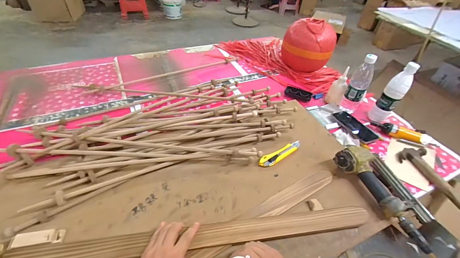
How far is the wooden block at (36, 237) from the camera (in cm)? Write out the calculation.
Edge pixels: (10, 241), (64, 234)
True size across the view ≈ 11.5 cm
Size in pixels = sqrt((64 - 10)^2 + (241 - 234)^2) = 54 px
Focal length ≈ 220 px
Distance = focal length * true size / size in pixels = 220 * 11.5 / 54 = 46.9 cm
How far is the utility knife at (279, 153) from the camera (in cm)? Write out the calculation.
Edge pixels: (259, 165), (299, 145)
True size across the view ≈ 14.0 cm
Size in pixels = sqrt((299 - 259)^2 + (165 - 145)^2) = 45 px
Distance = focal length * true size / size in pixels = 220 * 14.0 / 45 = 68.4 cm
